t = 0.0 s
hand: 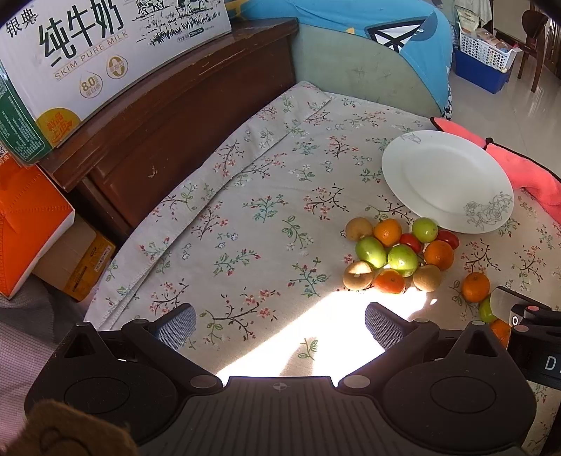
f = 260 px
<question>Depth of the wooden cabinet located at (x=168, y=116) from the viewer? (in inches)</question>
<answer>Depth: 10.8 in.</answer>
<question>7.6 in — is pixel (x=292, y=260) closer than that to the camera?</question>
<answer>No.</answer>
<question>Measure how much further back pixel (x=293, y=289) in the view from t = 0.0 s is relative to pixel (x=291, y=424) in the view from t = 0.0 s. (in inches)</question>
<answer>It's 8.6 in deeper.</answer>
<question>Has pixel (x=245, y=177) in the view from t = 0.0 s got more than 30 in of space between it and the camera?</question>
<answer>No.</answer>
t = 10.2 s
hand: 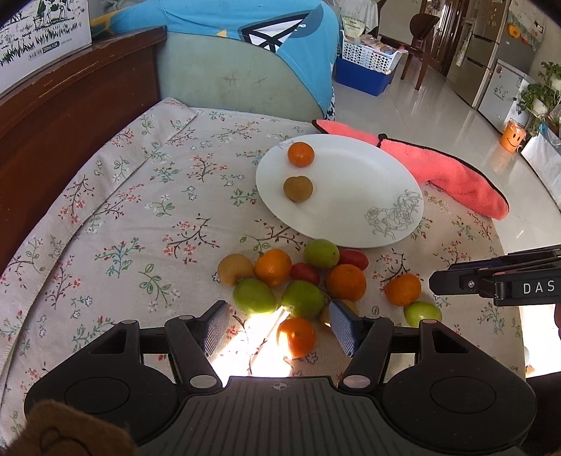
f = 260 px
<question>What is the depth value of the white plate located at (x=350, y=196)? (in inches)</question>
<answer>The camera is 11.9 in from the white plate located at (x=350, y=196).</answer>
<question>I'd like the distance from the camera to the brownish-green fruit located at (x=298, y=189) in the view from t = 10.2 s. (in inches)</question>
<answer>Looks like 10.7 in.</answer>
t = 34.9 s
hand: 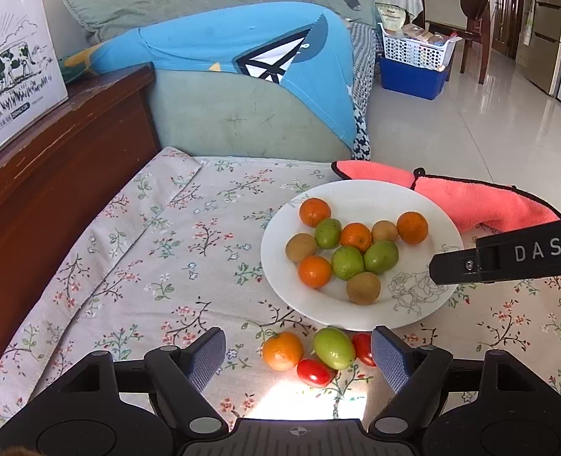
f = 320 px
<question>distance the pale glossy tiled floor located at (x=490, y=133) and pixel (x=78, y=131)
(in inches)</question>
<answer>That's roughly 64.0 in.</answer>
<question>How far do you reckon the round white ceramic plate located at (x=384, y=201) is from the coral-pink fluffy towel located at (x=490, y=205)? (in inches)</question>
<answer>My estimate is 5.0 in.</answer>
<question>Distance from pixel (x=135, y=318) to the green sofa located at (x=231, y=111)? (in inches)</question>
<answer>About 12.7 in, straight-line.</answer>
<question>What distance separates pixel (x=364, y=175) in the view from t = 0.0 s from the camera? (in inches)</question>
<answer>Roughly 13.4 in.</answer>
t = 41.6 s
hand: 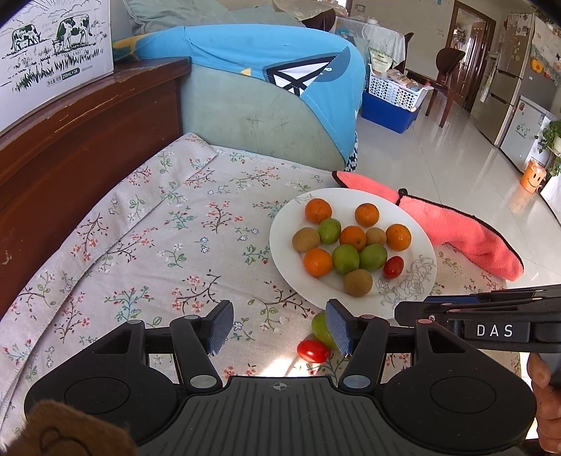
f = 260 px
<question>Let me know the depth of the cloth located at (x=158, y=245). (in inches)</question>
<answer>Around 11.4 in.</answer>
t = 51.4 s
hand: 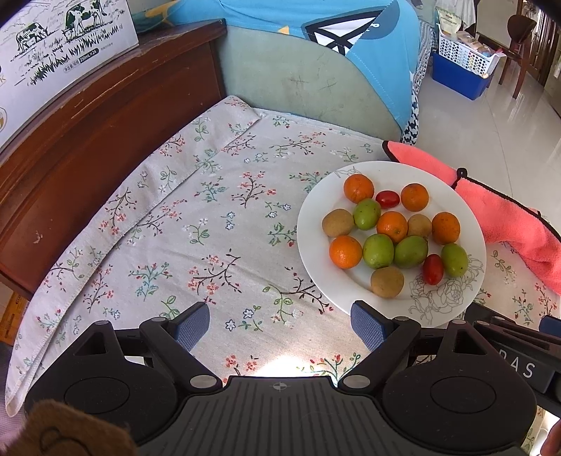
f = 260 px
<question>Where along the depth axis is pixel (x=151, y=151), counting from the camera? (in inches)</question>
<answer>12.7 in.</answer>
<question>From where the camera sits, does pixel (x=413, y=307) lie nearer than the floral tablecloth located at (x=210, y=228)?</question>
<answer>Yes.</answer>
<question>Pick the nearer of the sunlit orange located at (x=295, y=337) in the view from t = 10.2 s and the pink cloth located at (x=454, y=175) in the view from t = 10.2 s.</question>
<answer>That would be the sunlit orange.</answer>
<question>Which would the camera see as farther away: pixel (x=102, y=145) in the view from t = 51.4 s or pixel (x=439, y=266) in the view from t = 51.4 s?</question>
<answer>The more distant is pixel (x=102, y=145) in the view from t = 51.4 s.</answer>
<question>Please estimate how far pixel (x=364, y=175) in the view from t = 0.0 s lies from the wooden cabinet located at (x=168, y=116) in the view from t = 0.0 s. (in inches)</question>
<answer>10.6 in or so.</answer>
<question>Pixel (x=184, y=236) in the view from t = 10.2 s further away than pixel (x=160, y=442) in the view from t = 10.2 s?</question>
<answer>Yes.</answer>
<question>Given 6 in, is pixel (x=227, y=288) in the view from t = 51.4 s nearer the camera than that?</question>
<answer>No.</answer>
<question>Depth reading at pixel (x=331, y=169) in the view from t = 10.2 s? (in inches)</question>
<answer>13.0 in from the camera.</answer>
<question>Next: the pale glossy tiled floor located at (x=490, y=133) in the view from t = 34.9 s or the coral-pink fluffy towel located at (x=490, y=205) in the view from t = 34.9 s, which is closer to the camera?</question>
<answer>The coral-pink fluffy towel is closer to the camera.</answer>
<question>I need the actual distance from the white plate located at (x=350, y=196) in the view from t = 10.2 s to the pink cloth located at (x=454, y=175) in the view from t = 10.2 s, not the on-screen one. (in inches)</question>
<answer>That's roughly 7.2 in.</answer>
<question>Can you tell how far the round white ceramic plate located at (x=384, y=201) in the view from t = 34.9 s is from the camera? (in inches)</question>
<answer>Approximately 14.2 in.</answer>
